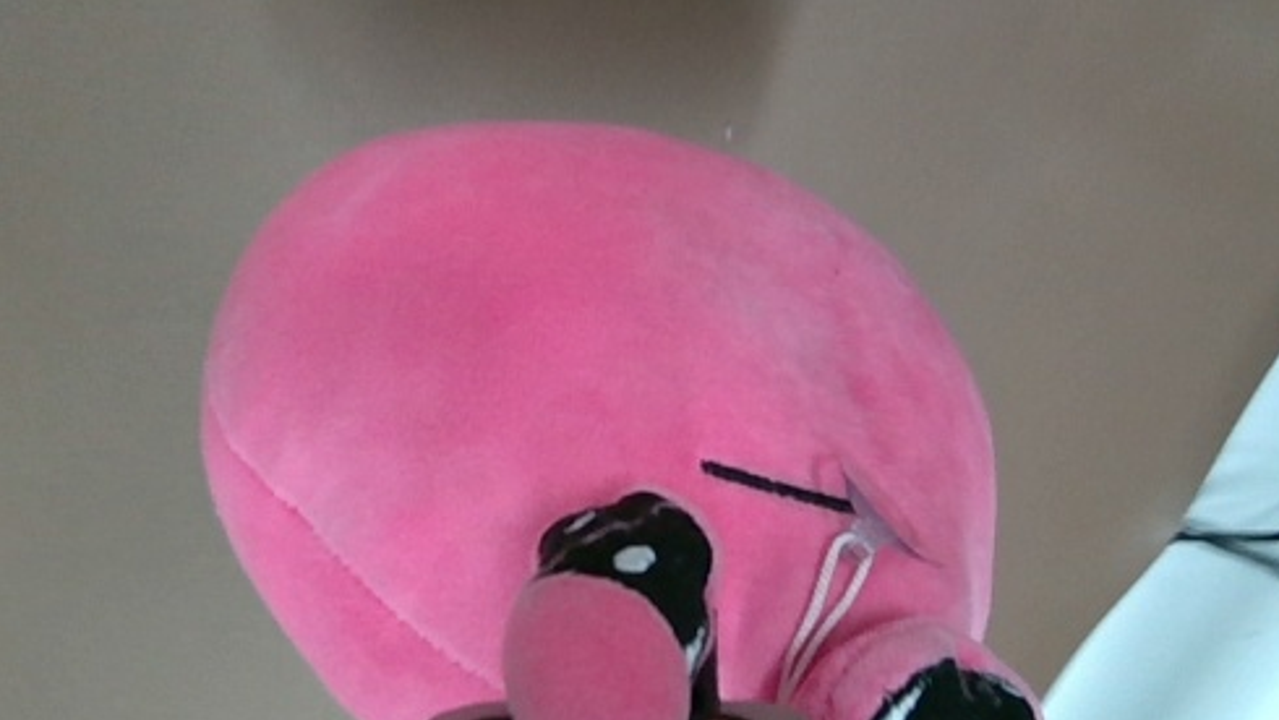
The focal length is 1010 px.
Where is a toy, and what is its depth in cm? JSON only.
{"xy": [588, 429], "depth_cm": 17.0}
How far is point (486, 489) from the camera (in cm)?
16.5
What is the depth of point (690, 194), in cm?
21.6
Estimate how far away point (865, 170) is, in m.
0.479
